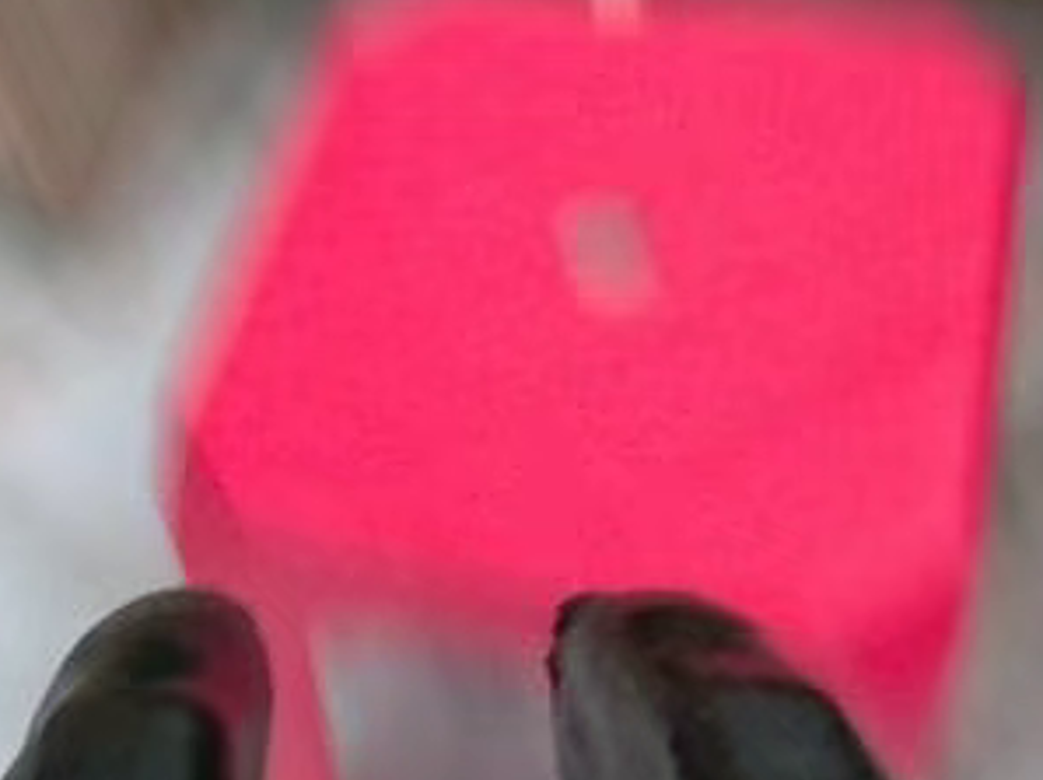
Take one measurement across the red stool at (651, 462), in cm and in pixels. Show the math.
True size: about 25.3 cm
Opposite edges: (179, 416), (984, 496)
Size in pixels = sqrt((984 - 179)^2 + (496 - 416)^2) = 809 px
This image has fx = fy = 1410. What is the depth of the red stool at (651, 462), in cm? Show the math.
Distance = focal length * true size / size in pixels = 1410 * 25.3 / 809 = 44.1 cm
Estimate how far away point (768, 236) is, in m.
0.466
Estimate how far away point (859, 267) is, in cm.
45.5
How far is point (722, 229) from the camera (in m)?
0.471
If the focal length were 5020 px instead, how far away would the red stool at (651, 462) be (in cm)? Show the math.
Distance = focal length * true size / size in pixels = 5020 * 25.3 / 809 = 157.0 cm
